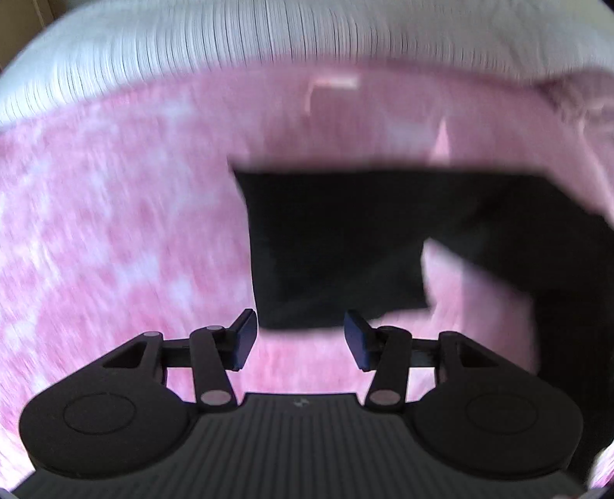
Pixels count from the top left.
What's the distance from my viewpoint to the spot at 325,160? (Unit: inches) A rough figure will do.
Roughly 13in.
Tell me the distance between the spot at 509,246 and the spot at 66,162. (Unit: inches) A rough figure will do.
Roughly 24in.
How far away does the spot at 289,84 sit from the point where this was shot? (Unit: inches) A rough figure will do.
Roughly 15in.
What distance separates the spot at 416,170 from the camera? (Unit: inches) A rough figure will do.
Roughly 13in.
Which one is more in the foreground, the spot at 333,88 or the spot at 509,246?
The spot at 509,246.
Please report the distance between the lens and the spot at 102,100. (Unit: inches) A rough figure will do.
Roughly 14in.
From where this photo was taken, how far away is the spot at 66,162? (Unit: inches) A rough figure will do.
Roughly 12in.
